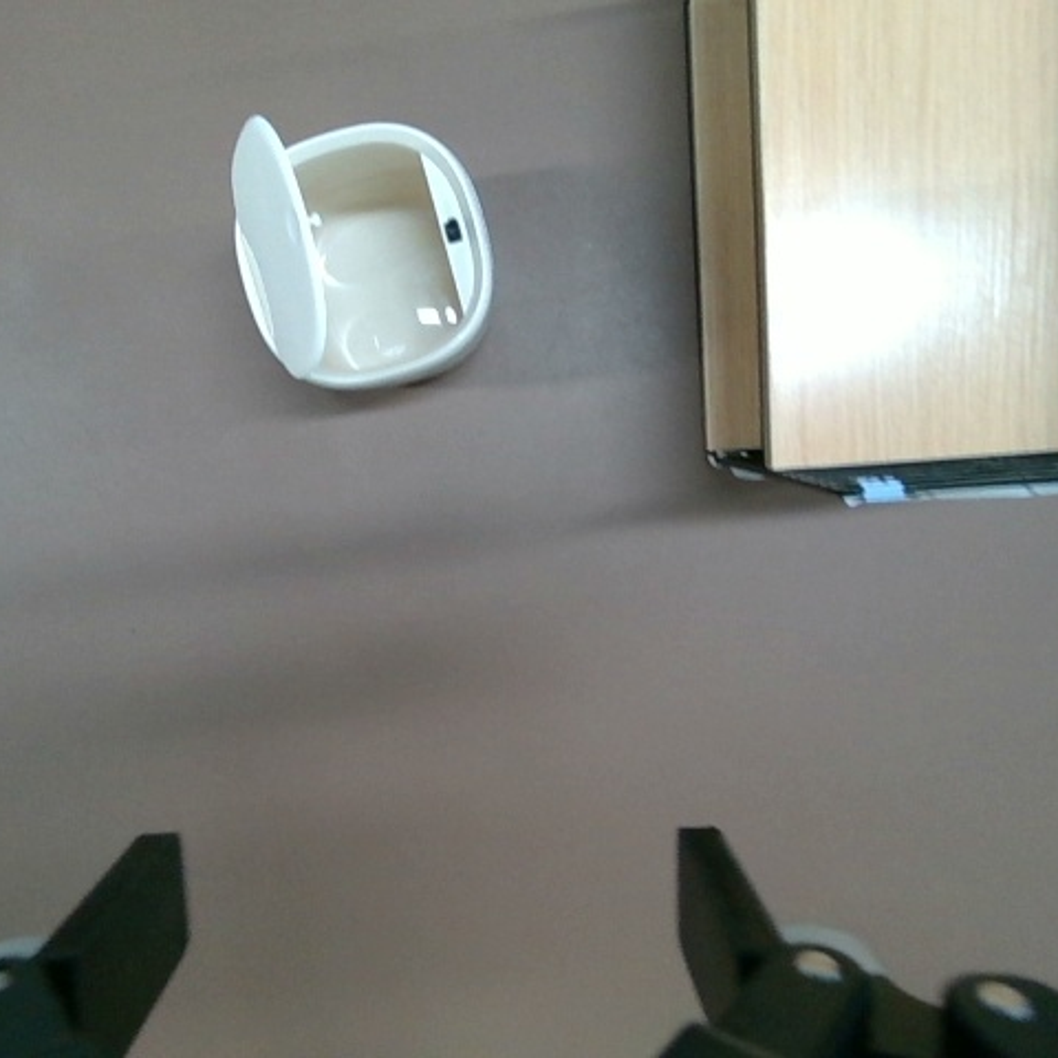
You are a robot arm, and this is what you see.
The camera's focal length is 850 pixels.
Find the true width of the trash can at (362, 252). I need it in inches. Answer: That'd be about 5.3in.
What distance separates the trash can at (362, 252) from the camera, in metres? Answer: 0.572m.
